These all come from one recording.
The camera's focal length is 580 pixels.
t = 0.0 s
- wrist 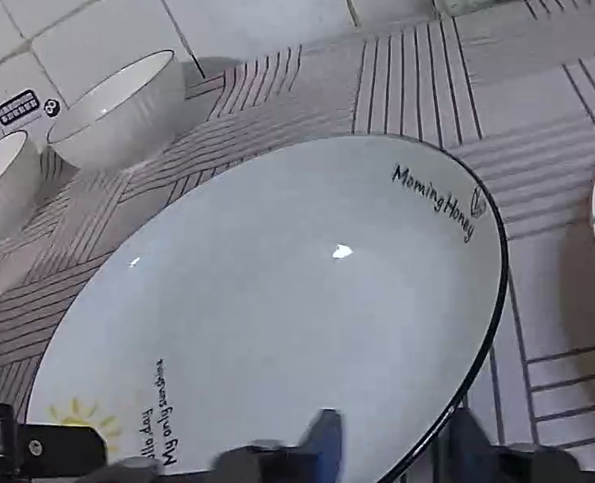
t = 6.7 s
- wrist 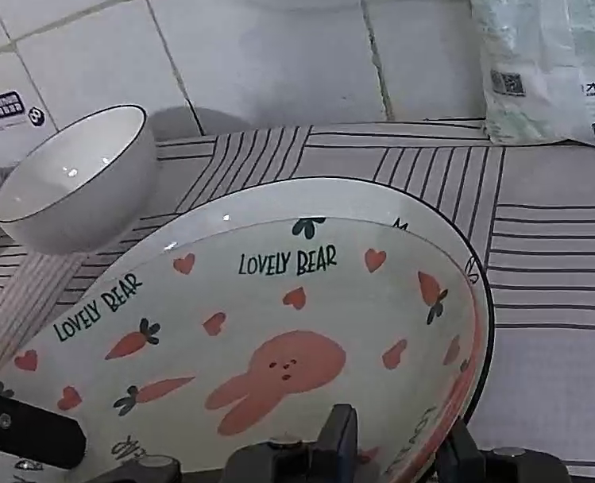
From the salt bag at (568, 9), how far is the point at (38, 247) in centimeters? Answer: 31.7
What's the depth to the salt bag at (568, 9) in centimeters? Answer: 24.7
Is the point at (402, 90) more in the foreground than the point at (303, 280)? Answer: no
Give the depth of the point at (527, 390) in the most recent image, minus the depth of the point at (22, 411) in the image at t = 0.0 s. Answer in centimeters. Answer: -7.9
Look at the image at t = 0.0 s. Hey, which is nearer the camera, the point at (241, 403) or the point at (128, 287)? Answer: point at (241, 403)
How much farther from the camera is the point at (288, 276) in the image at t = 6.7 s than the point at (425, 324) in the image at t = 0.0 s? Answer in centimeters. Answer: 5.1
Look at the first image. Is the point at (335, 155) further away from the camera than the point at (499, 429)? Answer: yes
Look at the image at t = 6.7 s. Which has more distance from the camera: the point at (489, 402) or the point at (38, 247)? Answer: point at (38, 247)
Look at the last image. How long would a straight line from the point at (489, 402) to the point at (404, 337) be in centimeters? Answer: 4.8
